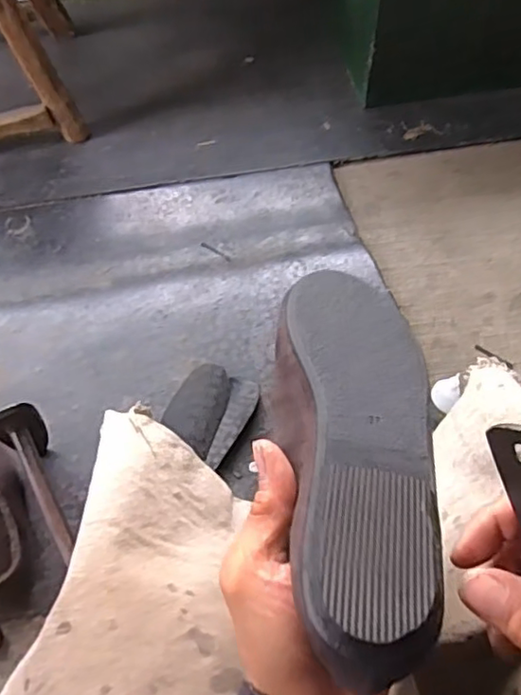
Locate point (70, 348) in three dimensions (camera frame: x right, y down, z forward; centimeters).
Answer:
(-26.1, -0.1, 86.5)

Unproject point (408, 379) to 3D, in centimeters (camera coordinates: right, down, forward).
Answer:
(8.0, 1.7, 32.7)

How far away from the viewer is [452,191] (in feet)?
3.264

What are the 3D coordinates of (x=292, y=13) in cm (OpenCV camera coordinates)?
(6.2, -65.8, 114.5)

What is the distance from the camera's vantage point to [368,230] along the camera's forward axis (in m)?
0.975

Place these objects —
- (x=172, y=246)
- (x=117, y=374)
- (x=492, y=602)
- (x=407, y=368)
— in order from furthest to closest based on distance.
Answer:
(x=172, y=246), (x=117, y=374), (x=407, y=368), (x=492, y=602)

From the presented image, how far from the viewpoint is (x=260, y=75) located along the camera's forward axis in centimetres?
110.8

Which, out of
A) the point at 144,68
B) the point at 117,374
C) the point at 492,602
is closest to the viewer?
the point at 492,602

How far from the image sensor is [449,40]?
94.3cm

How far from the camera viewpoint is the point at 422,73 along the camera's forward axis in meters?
0.997

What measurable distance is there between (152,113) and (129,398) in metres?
0.539

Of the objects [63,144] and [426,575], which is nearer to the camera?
[426,575]

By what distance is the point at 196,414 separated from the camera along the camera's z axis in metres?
0.821

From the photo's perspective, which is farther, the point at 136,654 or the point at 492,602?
the point at 136,654

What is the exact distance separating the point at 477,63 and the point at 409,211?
296 mm

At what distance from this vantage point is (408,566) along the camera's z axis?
256 mm

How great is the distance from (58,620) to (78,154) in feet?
2.722

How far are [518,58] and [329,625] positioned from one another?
1.065 m

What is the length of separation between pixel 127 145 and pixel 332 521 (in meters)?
0.900

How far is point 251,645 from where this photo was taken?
279 millimetres

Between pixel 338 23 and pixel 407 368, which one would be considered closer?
pixel 407 368

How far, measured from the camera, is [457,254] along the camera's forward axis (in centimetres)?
95.3

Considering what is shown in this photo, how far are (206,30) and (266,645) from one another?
1155 millimetres
